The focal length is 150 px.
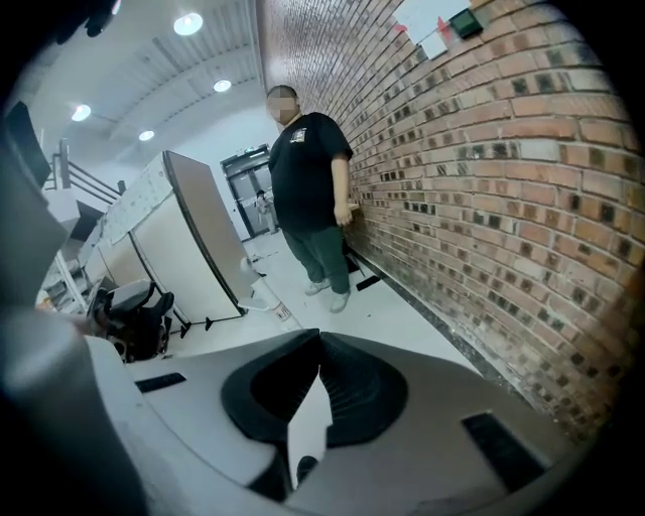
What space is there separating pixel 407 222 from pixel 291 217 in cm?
70.5

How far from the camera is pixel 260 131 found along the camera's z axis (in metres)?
4.339

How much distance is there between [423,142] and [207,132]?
6.864 metres

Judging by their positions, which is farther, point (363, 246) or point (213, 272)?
point (363, 246)

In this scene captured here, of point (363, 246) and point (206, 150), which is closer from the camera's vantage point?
point (363, 246)

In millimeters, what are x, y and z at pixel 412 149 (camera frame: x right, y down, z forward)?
(432, -486, 551)

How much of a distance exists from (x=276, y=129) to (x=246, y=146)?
4.052ft

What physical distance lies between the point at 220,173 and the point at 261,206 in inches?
82.43

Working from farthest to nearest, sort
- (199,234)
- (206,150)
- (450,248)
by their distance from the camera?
(206,150) > (199,234) > (450,248)

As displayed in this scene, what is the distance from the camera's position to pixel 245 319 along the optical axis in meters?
1.407

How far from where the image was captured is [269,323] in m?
1.287

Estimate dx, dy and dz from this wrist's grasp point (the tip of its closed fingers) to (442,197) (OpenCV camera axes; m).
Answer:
(0.532, -0.300, 0.409)

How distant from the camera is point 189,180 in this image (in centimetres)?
112.3

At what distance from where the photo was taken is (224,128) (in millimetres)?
3989

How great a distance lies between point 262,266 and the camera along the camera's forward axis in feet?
8.457

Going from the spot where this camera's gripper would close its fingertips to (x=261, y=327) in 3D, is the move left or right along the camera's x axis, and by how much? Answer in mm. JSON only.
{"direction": "left", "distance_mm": 510}

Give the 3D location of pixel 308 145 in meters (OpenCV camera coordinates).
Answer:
(-0.053, -0.605, 0.733)

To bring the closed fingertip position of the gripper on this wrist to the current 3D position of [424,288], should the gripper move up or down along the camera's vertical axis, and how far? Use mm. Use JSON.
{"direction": "down", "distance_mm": 156}

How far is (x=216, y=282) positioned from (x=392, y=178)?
1643mm

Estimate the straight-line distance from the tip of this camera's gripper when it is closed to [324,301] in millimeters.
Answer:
1302

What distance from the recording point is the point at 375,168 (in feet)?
2.903

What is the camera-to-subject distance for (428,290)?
795mm

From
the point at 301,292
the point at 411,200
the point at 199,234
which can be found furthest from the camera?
the point at 301,292

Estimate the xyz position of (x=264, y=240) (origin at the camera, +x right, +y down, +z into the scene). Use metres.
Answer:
(-1.599, -0.442, 4.355)

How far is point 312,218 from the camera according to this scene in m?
0.915

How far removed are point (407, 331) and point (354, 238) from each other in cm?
115.2
